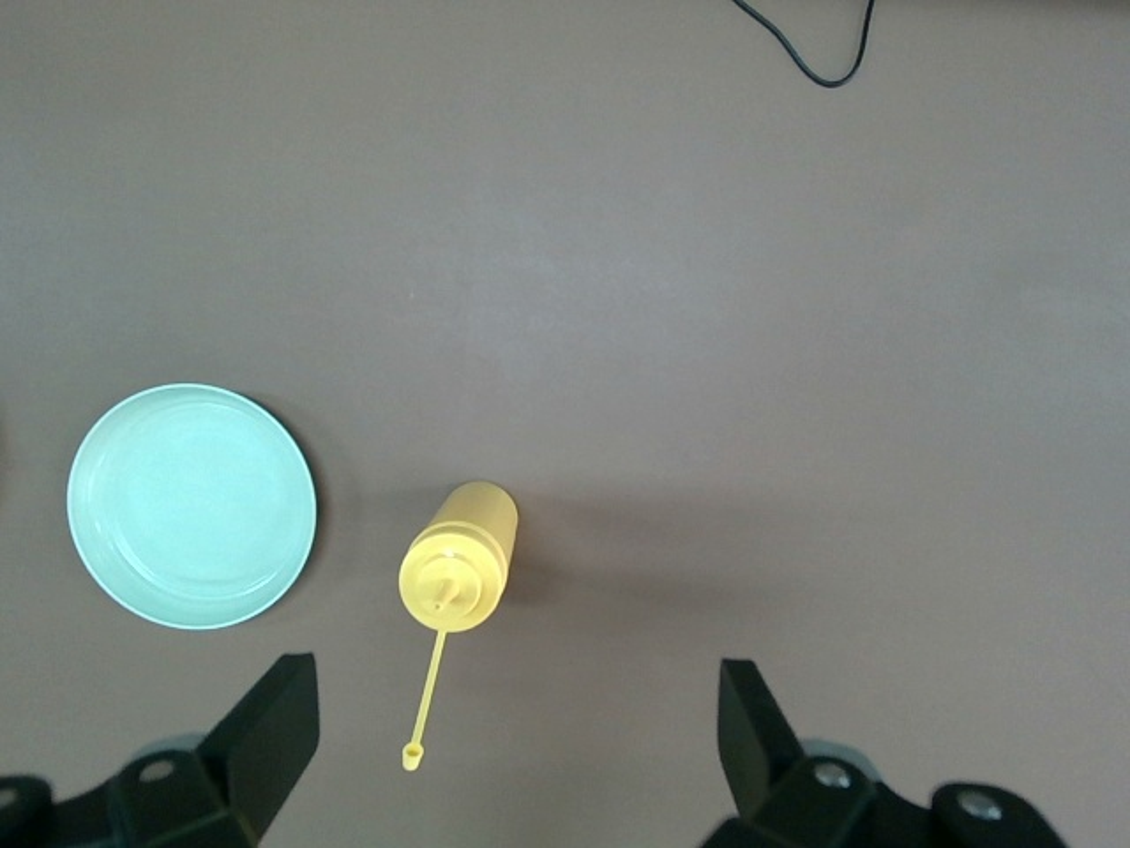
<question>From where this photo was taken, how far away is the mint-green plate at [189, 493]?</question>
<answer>approximately 0.558 metres</answer>
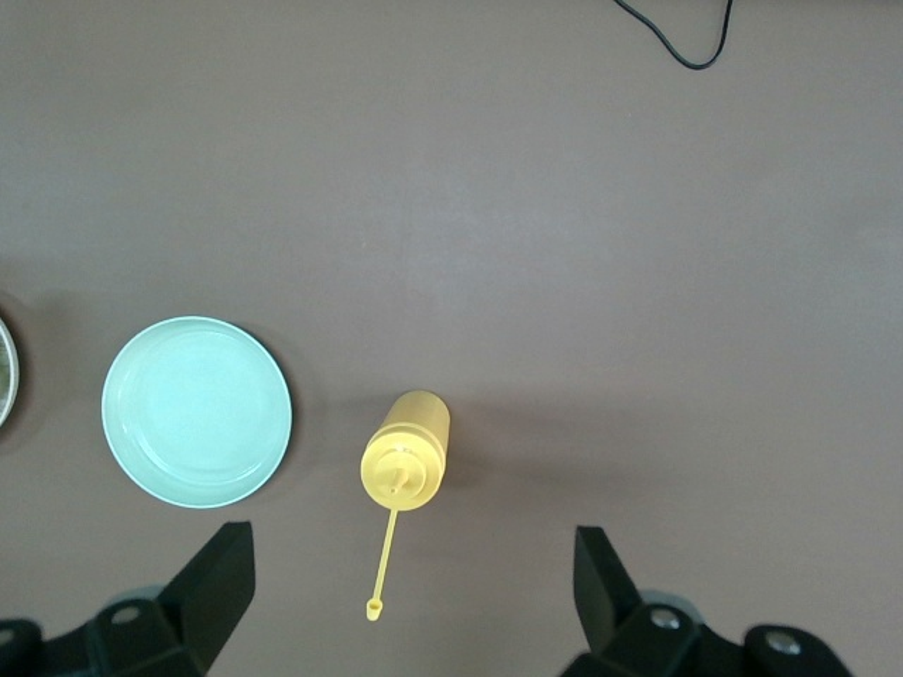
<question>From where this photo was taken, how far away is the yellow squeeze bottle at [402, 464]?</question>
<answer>approximately 0.392 metres</answer>
